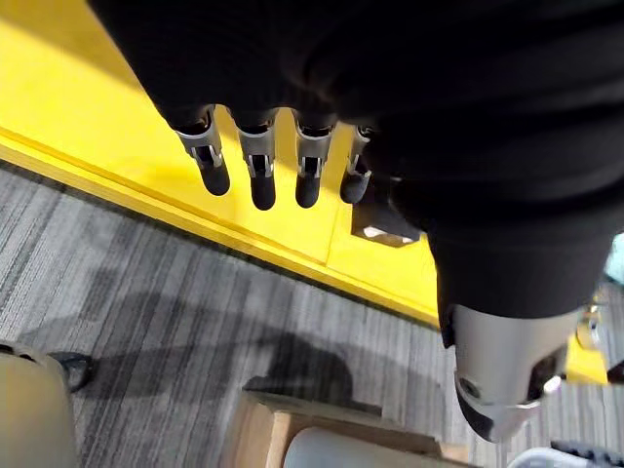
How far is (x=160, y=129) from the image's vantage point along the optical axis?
1.228 feet

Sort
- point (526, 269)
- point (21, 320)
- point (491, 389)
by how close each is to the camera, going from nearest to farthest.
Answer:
point (526, 269), point (491, 389), point (21, 320)

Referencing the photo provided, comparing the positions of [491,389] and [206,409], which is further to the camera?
[206,409]

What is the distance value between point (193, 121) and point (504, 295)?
0.116 metres

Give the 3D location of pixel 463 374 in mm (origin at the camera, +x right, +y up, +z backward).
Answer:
(53, -48, -108)

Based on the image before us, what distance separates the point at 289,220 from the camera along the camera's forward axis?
16.65 inches

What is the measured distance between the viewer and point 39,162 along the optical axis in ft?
1.040

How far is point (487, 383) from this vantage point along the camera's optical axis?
0.101m

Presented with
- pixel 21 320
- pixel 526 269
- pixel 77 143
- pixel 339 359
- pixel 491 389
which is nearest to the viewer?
pixel 526 269

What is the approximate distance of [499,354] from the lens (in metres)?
0.087

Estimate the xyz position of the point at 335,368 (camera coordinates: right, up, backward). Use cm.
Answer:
(3.7, -26.2, -62.5)

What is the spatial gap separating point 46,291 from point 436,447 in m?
0.663

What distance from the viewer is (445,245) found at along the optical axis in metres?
0.069

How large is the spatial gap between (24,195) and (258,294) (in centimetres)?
40.9

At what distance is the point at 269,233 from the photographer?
406 millimetres

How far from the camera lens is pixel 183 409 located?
0.489m

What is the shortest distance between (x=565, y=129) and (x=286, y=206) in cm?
39.2

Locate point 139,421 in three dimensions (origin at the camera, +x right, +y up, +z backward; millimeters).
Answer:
(-276, -275, -460)

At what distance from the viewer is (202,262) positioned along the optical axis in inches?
22.08

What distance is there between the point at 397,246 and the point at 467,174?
45.4 cm

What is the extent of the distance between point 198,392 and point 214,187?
0.465m
